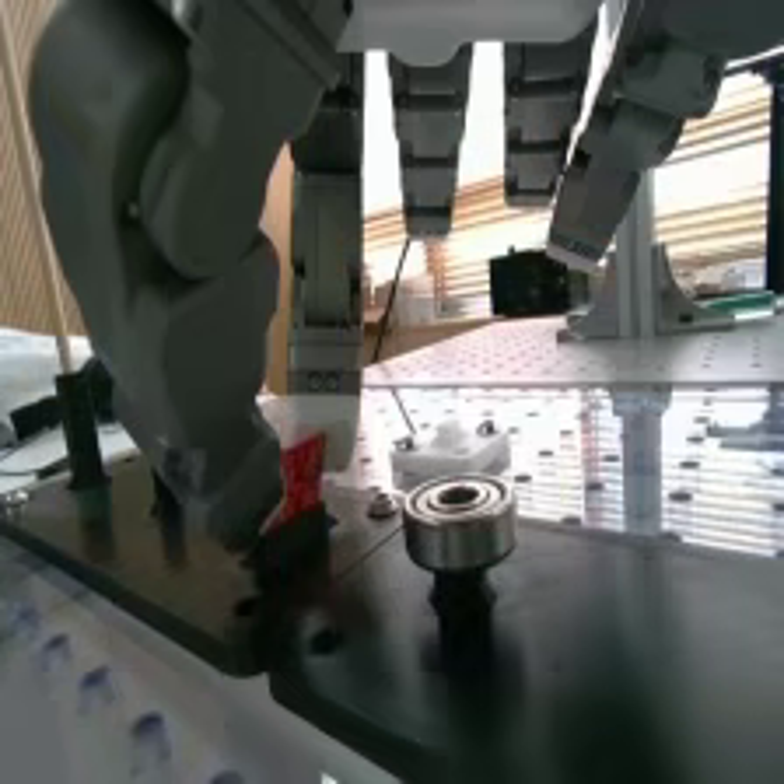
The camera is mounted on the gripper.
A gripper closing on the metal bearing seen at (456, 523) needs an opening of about 0.02 metres.
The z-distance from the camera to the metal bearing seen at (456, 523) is 0.09 metres.
